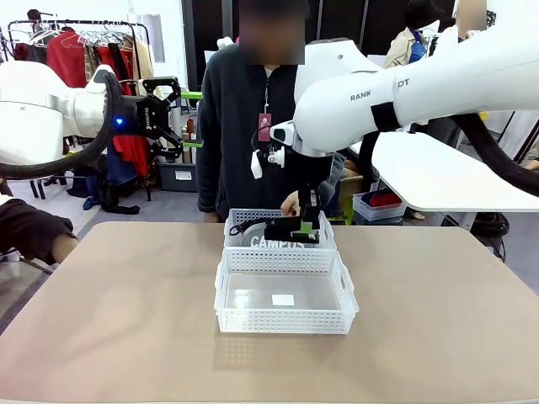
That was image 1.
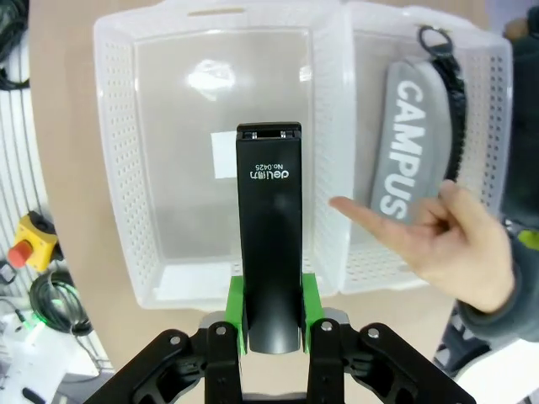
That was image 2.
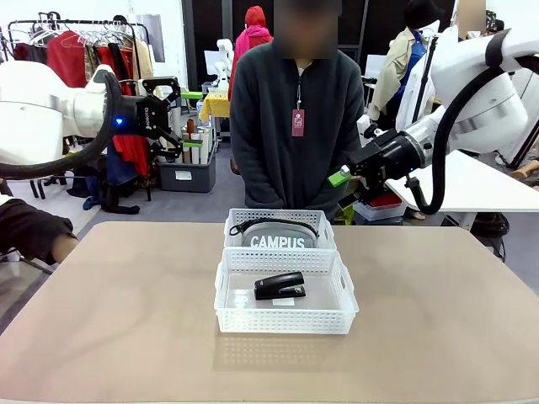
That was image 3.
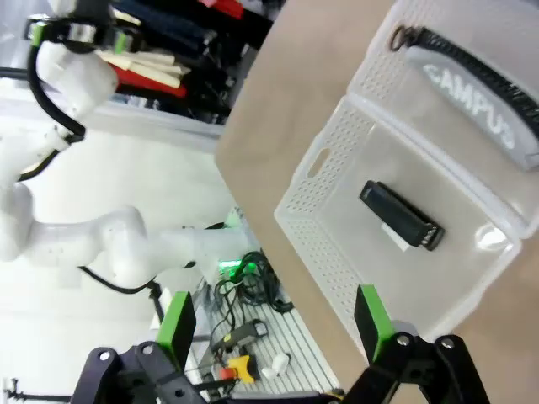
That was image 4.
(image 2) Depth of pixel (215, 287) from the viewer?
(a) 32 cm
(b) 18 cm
(a)
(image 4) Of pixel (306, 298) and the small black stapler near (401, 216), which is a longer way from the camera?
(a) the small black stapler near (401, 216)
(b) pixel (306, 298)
(b)
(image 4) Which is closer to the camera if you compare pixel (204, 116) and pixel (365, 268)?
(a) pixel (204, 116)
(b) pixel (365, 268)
(b)
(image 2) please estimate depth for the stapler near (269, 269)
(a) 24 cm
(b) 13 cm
(b)
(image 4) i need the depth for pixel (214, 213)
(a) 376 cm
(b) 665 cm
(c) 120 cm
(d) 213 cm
(d)
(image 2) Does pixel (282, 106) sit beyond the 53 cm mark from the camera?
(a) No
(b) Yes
(a)
